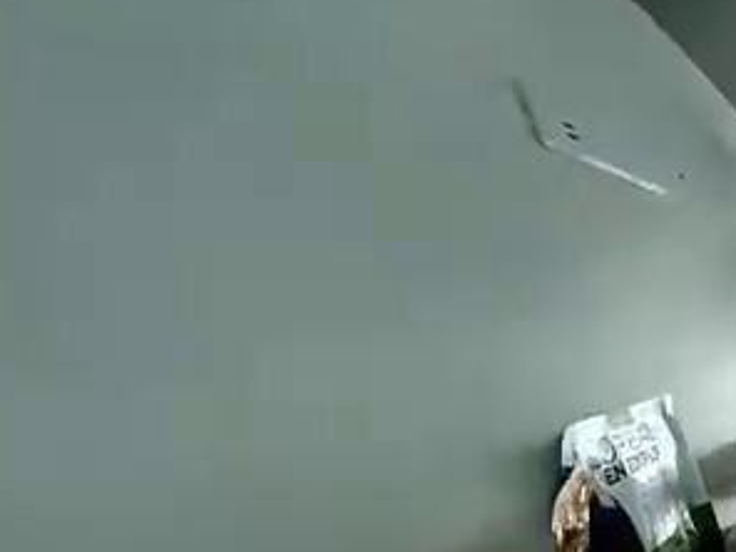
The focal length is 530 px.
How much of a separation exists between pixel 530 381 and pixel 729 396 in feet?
0.71

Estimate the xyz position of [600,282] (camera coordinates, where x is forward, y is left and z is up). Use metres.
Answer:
(0.257, -0.121, -0.002)

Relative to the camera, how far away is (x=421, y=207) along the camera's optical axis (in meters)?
0.21

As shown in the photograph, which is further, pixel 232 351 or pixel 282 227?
pixel 282 227

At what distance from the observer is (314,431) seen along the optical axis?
0.14 metres

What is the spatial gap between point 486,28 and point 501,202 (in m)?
0.17

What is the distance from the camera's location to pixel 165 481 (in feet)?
0.37

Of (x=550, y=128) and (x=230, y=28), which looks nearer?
(x=230, y=28)

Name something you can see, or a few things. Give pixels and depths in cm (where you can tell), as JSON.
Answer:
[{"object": "green packet", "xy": [652, 510], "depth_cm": 18.6}, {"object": "thin gold sachet", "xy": [575, 535]}]

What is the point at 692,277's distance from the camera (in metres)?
0.34

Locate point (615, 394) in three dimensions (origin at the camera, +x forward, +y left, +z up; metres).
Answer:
(0.218, -0.113, -0.054)

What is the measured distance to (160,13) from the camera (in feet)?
0.59

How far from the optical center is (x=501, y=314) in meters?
0.20

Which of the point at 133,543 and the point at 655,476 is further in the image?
the point at 655,476

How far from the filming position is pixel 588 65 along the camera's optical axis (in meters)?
0.43

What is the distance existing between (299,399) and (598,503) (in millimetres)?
123

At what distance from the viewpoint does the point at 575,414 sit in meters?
0.20

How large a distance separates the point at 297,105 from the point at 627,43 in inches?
23.62
